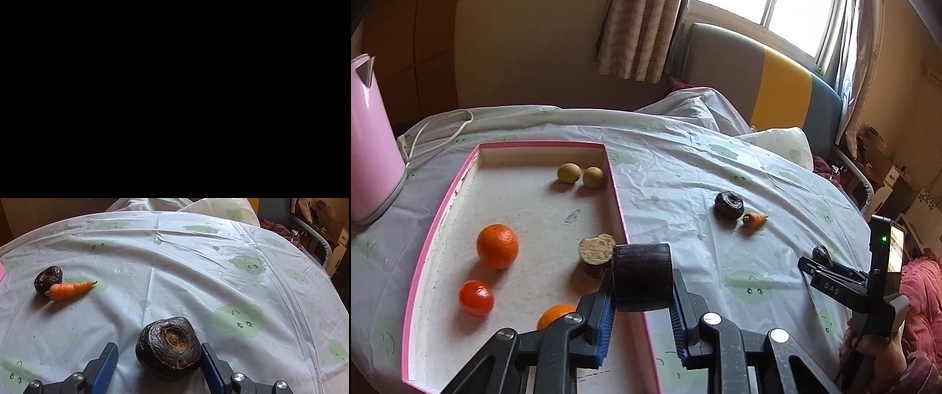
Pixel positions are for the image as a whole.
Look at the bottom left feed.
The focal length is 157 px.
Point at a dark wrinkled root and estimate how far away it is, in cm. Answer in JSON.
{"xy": [168, 348], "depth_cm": 9.7}
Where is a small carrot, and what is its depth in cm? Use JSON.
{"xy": [70, 290], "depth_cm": 15.5}
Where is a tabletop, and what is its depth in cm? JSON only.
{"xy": [184, 269], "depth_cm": 18.7}
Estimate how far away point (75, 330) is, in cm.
13.4
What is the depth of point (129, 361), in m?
0.115
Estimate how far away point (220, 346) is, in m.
0.123
